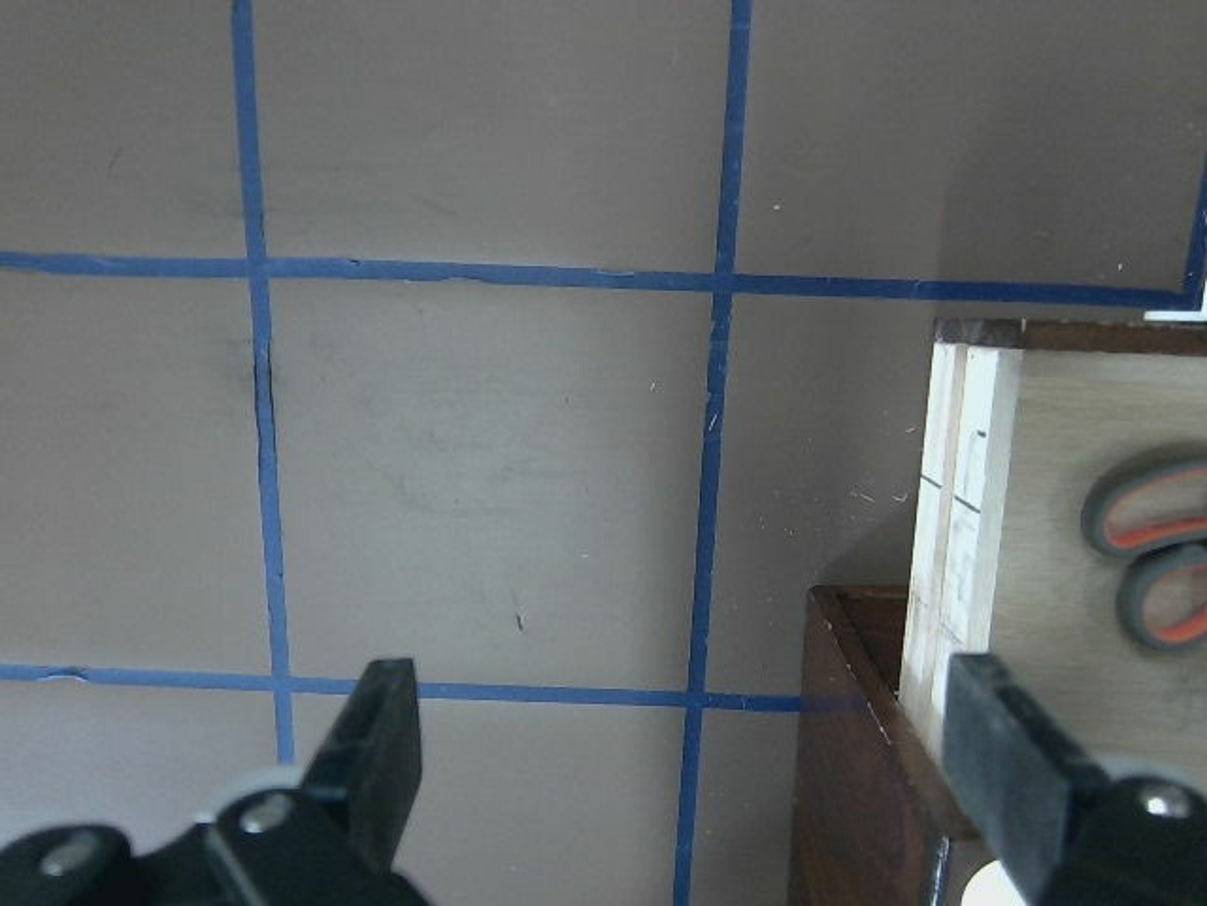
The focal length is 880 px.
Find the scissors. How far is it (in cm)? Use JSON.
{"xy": [1141, 514], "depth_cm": 34.3}
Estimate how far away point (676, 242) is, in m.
0.446
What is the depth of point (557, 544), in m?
0.485
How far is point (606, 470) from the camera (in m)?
0.474
